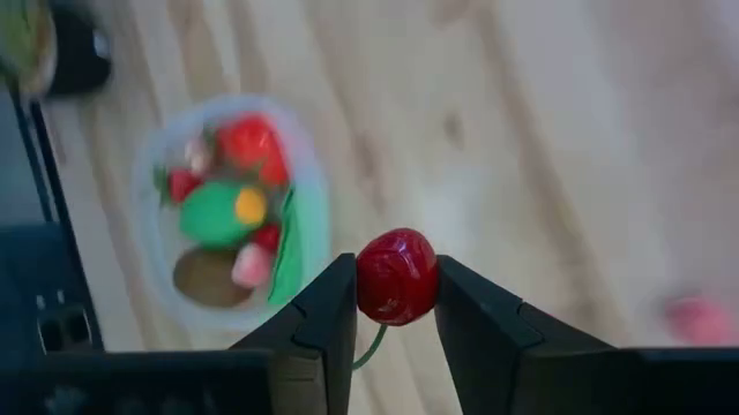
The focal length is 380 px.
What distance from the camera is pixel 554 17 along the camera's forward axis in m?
0.23

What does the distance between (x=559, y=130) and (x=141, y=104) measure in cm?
37.6

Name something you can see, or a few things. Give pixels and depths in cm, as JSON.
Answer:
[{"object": "small round red berry", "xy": [396, 277], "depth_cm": 9.4}]

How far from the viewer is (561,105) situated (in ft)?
0.76

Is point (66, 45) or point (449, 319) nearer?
point (449, 319)

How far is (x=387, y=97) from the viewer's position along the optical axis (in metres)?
0.27

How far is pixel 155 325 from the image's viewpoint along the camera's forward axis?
386mm

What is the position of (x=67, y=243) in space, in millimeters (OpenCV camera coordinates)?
(-352, 45, 436)

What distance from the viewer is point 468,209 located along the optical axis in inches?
10.11

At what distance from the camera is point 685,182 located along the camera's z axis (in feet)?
0.69

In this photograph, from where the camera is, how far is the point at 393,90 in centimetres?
27.2

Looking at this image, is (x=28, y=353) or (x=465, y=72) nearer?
(x=465, y=72)

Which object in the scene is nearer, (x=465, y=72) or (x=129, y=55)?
(x=465, y=72)

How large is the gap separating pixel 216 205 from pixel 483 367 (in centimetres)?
25.0

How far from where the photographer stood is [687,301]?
0.21 meters

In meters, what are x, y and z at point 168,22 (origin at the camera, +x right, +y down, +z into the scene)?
(-0.189, -0.173, 0.352)

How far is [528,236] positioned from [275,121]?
0.611ft

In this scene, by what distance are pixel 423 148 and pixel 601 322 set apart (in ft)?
0.52
